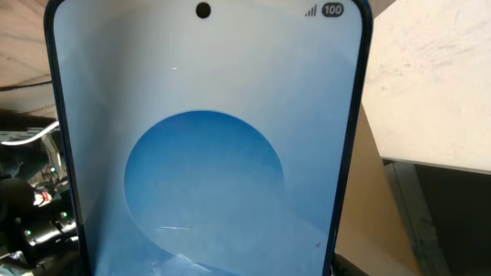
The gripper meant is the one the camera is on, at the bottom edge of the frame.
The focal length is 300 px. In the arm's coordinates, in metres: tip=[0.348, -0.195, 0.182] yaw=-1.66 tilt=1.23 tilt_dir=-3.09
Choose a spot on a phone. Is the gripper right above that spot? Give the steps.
Phone: pixel (209, 86)
Where the gripper would land: (206, 269)
Gap right in the image ≈ 0.020 m
Gap up in the image ≈ 0.018 m
Image right, in the arm's axes = (cos(yaw), sin(yaw)) = (cos(-1.66), sin(-1.66)) = (-0.089, -0.996)
Image up, in the arm's axes = (-sin(yaw), cos(yaw)) = (0.996, -0.089)
Move = gap right × image right + gap up × image up = 0.020 × (-0.089, -0.996) + 0.018 × (0.996, -0.089) = (0.016, -0.022) m
Goal = tip + move = (0.348, -0.195) + (0.016, -0.022) = (0.364, -0.217) m
Distance to move = √(0.016² + (-0.022)²) = 0.027 m
Lined up (within 0.02 m)? 0.027 ≥ 0.02, so no
